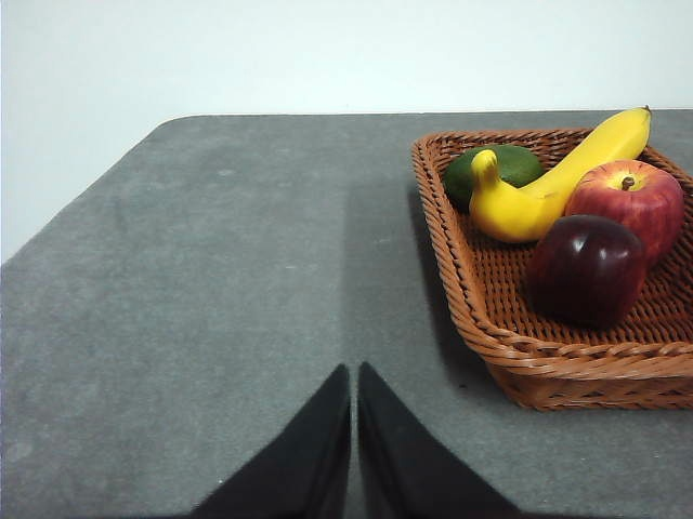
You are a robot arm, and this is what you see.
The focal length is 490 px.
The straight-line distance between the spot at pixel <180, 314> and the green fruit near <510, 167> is 27.4 centimetres.
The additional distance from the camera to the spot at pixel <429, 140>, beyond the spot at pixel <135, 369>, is 14.3 centimetres.
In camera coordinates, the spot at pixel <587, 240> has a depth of 26.6 centimetres.
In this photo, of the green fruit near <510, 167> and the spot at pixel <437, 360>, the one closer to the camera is the spot at pixel <437, 360>.
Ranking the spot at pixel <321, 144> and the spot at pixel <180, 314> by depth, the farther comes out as the spot at pixel <321, 144>.
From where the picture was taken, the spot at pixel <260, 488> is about 7.2 centimetres away.
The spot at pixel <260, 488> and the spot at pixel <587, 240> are 24.2 centimetres apart.
